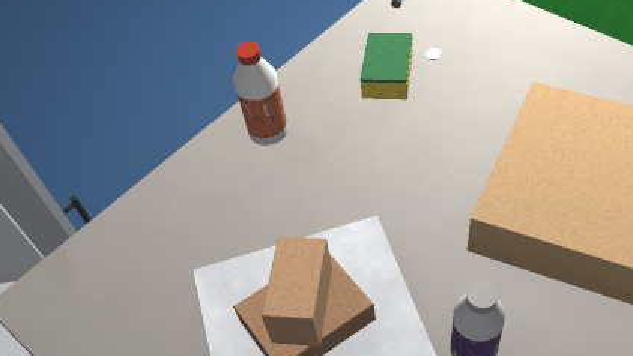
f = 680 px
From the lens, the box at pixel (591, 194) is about 31 in away.
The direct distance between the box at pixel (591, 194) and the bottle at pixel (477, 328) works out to 9 in.
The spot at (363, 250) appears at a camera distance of 31 in.
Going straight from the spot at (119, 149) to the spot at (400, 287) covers 52 in.
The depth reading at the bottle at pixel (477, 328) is 26 in.
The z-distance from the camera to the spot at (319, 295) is 26 in.
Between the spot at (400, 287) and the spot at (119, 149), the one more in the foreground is the spot at (400, 287).
